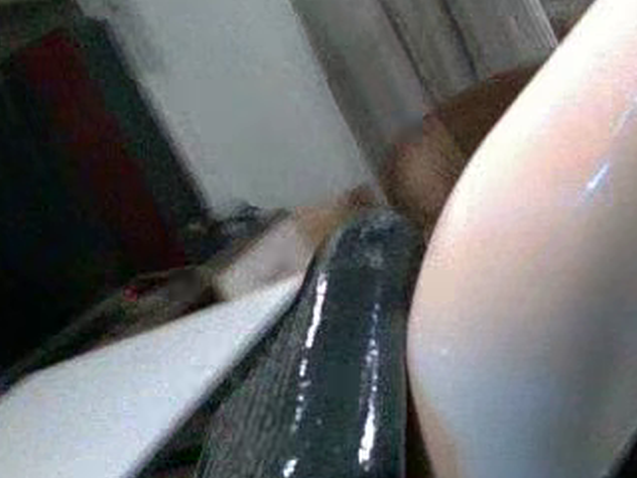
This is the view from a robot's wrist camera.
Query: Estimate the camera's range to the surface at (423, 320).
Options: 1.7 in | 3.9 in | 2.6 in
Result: 2.6 in
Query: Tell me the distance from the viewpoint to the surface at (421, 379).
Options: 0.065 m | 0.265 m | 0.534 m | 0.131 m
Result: 0.065 m
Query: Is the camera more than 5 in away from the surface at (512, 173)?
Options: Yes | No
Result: No
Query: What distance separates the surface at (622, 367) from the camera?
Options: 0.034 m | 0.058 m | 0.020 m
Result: 0.058 m
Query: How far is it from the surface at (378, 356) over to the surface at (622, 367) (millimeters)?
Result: 18 mm
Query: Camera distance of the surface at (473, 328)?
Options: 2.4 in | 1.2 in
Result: 2.4 in
